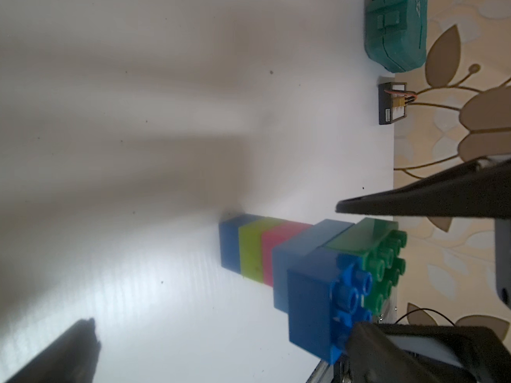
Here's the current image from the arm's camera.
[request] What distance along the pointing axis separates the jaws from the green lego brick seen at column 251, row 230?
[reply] Estimated 0.074 meters.
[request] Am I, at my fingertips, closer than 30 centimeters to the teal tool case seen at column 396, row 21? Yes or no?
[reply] No.
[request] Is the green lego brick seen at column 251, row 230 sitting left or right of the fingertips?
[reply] Pretty sure it's right.
